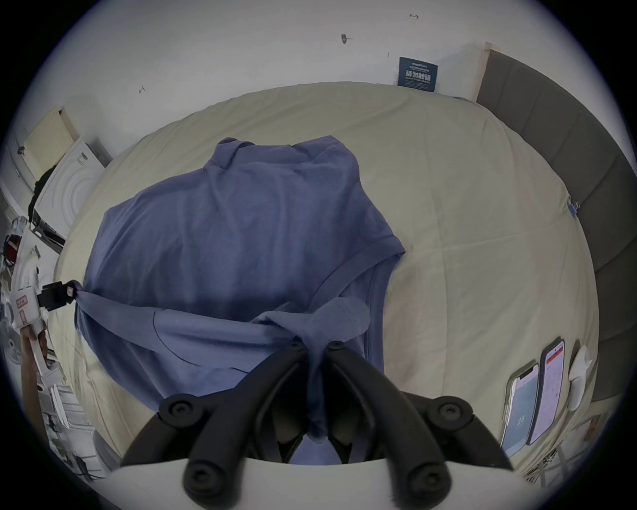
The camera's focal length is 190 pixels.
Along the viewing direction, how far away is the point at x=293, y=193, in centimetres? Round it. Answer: 19
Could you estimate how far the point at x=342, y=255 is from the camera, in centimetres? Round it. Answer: 17
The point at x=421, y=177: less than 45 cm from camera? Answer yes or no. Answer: Yes
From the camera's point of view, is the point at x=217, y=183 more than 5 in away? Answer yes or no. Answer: Yes
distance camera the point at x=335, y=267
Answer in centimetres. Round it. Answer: 17
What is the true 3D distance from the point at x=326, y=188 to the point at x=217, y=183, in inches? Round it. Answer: 5
